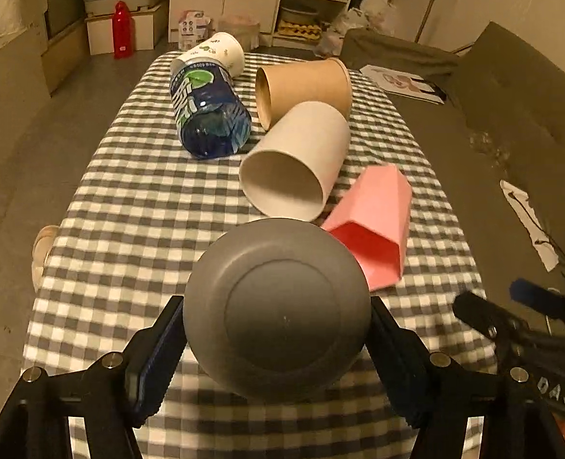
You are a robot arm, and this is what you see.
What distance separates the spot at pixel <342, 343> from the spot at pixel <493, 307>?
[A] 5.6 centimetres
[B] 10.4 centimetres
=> [B] 10.4 centimetres
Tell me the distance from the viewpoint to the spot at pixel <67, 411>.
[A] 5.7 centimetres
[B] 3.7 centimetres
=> [A] 5.7 centimetres
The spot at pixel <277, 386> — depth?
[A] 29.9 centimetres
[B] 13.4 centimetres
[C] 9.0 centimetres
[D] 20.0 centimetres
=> [C] 9.0 centimetres
